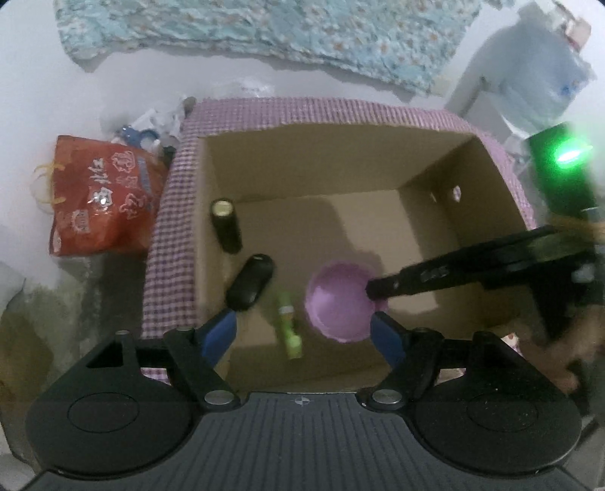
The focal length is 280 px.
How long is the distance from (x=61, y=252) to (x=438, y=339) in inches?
24.96

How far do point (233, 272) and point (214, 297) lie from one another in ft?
0.246

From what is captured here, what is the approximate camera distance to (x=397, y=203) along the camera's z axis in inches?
13.02

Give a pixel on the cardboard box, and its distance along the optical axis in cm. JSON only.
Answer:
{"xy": [492, 212], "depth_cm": 25.5}

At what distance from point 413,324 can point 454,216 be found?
15.0 centimetres

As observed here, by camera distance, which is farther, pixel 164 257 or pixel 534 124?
pixel 534 124

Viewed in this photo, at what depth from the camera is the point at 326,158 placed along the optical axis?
0.885 feet

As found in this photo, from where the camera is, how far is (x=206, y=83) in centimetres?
73.6

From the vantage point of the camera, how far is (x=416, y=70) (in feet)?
2.355

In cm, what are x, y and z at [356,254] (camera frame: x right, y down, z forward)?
(5.5, 0.6, 29.6)

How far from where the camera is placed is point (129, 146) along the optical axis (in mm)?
648

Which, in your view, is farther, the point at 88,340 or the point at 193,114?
the point at 88,340

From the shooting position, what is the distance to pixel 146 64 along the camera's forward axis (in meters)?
0.617

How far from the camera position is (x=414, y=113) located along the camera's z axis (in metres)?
0.409

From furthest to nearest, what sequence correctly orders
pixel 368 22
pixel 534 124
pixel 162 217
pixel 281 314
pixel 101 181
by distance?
pixel 534 124 > pixel 368 22 > pixel 101 181 > pixel 162 217 > pixel 281 314

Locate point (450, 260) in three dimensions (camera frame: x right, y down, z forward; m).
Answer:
(0.090, 0.007, 0.160)

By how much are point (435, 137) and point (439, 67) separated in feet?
2.315

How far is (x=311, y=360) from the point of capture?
0.806 ft
